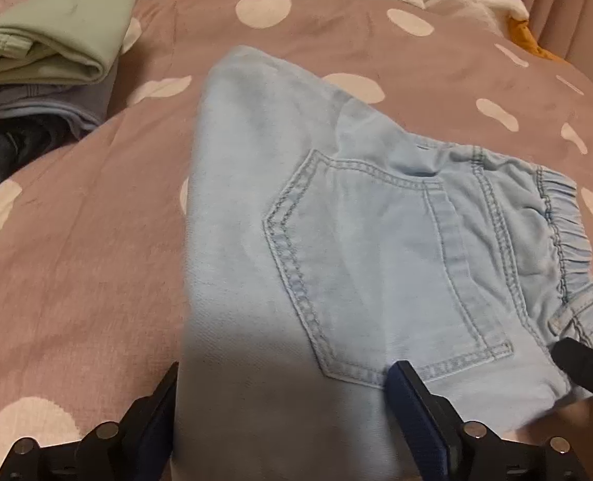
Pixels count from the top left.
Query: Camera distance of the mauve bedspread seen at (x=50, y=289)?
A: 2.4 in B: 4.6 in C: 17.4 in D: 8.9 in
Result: B
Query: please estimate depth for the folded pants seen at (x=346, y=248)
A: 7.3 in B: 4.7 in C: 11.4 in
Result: B
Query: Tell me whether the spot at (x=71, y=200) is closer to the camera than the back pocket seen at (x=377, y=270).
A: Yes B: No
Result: B
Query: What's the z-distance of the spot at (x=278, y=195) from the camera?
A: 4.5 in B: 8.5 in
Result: A
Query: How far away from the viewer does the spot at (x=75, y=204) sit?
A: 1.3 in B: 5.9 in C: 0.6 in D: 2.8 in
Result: B
